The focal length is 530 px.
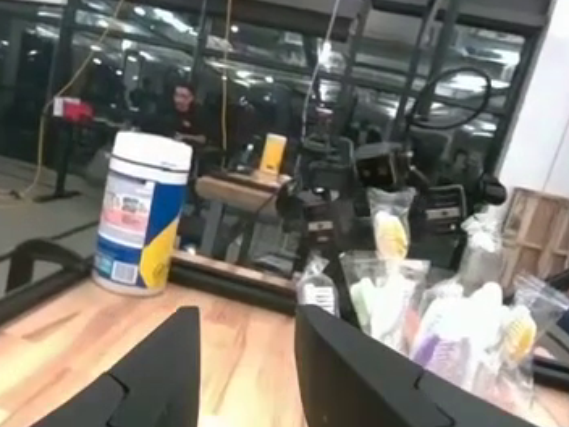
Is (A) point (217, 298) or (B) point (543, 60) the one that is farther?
(B) point (543, 60)

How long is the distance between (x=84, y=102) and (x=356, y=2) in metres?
2.65

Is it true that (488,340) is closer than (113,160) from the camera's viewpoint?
Yes

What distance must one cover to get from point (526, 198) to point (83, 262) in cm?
512.6

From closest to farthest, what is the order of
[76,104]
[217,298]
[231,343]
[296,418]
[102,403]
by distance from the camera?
[102,403], [296,418], [231,343], [217,298], [76,104]

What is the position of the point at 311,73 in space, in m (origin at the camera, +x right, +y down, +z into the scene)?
(0.223, -1.289, 4.986)

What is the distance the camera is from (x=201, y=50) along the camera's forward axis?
193.68 inches

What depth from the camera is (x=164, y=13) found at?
4888mm

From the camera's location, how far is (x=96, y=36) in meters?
4.87

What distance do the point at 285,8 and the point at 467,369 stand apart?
200.28 inches

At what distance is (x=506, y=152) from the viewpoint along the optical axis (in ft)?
16.54

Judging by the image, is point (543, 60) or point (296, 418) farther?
point (543, 60)

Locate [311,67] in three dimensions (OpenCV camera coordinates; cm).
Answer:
(22.3, -134.9, 498.6)

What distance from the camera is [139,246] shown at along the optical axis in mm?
679

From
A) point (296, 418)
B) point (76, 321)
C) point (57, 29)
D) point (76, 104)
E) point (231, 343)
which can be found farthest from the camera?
point (57, 29)

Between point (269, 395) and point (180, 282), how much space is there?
31.0 cm

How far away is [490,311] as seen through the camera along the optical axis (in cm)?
26.2

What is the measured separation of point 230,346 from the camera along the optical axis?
2.035 ft

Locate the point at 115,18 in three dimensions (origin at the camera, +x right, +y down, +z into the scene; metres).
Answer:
(-1.617, -1.862, 4.875)

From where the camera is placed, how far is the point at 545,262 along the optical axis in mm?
5213

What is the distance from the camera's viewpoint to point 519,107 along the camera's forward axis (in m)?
5.01

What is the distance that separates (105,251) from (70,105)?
4212 mm

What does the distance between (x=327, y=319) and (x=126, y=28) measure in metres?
5.32
